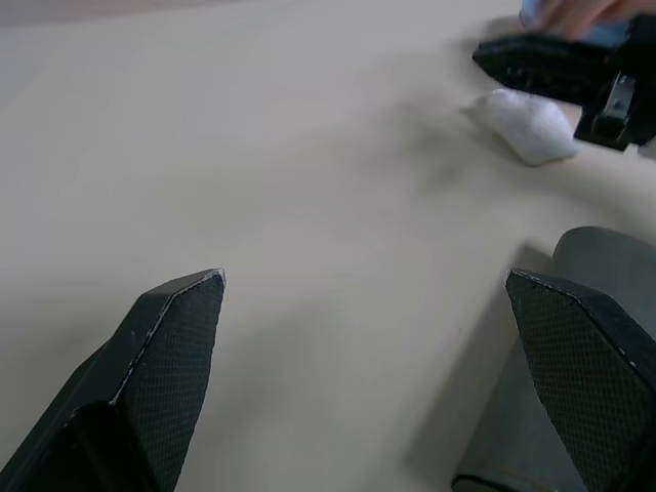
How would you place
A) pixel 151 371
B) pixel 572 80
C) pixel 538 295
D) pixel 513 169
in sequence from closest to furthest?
pixel 151 371 < pixel 538 295 < pixel 572 80 < pixel 513 169

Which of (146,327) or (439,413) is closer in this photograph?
(146,327)

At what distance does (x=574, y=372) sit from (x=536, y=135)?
0.29 meters

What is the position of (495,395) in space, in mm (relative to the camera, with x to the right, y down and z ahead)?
(65, 57, 157)

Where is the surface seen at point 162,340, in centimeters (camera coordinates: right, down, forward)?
(-2.8, 1.5, 6.7)

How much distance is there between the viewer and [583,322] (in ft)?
0.23

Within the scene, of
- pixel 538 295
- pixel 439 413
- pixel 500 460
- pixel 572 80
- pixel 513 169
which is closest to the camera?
pixel 538 295

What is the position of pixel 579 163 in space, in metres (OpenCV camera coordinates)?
(0.193, -0.066, 0.309)

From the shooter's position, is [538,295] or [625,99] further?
[625,99]

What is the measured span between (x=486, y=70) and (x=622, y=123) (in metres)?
0.09

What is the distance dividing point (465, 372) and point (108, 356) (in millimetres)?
164

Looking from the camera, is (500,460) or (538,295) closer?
(538,295)

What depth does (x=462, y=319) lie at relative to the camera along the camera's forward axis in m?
0.21

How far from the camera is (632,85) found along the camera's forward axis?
0.21 m

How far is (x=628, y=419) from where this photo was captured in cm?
6.1

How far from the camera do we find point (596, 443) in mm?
68

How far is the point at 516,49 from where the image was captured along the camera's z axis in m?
0.23

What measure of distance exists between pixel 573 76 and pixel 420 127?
0.349 ft

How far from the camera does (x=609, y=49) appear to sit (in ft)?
0.69

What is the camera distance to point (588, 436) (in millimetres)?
70

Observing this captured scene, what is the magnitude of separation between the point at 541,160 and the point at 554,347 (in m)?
0.26

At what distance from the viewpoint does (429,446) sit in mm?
164
